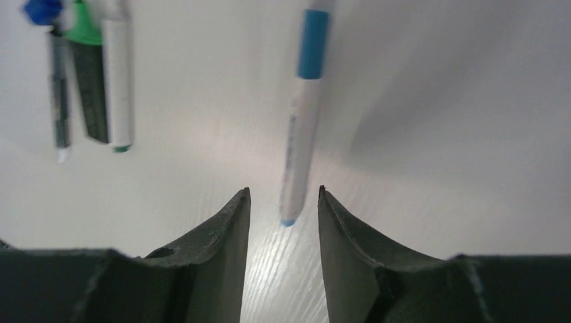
Tell me: right or left, which direction moves the gripper toward the dark pen seen at (60, 112)? Answer: left
The green cap seen at (84, 35) doesn't move. Which way, right or left, does the white pen seen at (316, 16) need to travel in the image to reach it? Answer: left
Is the dark pen seen at (60, 112) closer to the camera than the white pen seen at (316, 16)? Answer closer if so, farther if not. Answer: farther
Judging by the image, which way, down or up, should the dark pen seen at (60, 112) go to reach the white pen seen at (316, 16)? Answer: up
To be placed on the green cap seen at (84, 35), does the dark pen seen at (60, 112) have to go down or up in the frame? Answer: up
